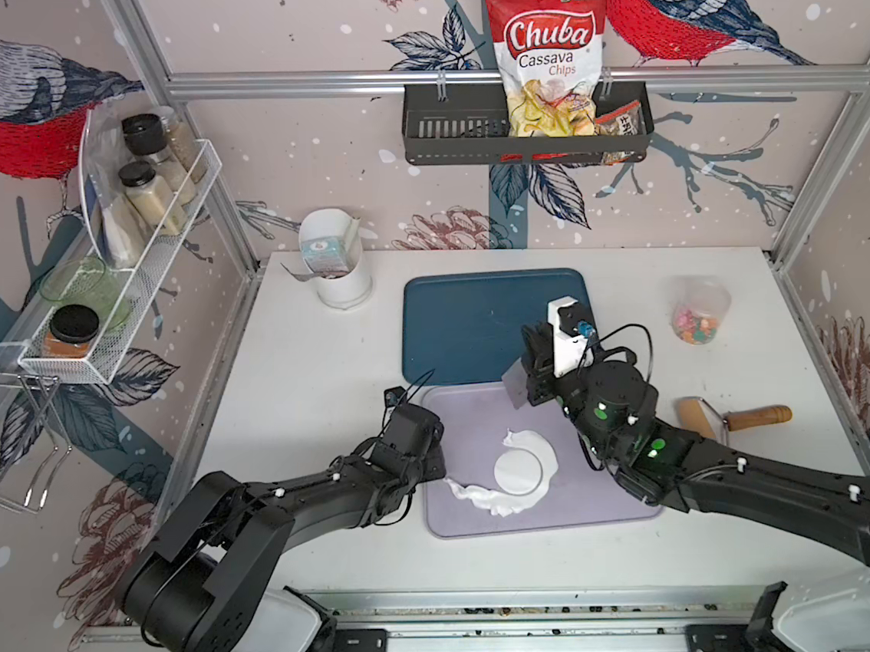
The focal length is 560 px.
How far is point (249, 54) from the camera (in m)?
0.915
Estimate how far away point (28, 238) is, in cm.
70.6
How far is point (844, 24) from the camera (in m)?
0.911
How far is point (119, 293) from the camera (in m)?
0.687
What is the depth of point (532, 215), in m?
1.206
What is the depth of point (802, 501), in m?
0.491
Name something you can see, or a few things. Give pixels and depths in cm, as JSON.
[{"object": "wooden rolling pin", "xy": [696, 417], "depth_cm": 95.6}, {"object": "white dough lump", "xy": [502, 503], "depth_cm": 86.8}, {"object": "round cut dough wrapper", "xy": [518, 472], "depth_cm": 91.1}, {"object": "small dark snack packet", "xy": [627, 120], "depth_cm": 87.1}, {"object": "red Chuba chips bag", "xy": [547, 36], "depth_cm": 80.6}, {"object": "teal paper carton", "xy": [325, 255], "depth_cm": 106.2}]
